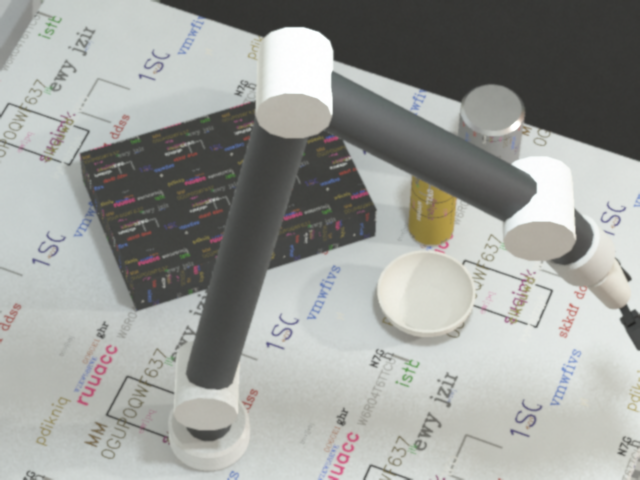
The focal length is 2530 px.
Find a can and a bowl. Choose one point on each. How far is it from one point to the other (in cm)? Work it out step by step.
Can: pixel (493, 121), depth ~ 289.1 cm
Bowl: pixel (426, 293), depth ~ 288.4 cm
Difference in the image plane ~ 21.1 cm
Depth difference = 289.1 - 288.4 = 0.7 cm
Total distance = sqrt(difference in the image plane**2 + depth difference**2) = sqrt(21.1**2 + 0.7**2) = 21.1 cm
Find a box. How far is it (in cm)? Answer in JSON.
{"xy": [190, 194], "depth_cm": 289.5}
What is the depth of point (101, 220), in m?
2.921
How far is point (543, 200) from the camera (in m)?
2.345
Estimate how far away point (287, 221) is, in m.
2.875
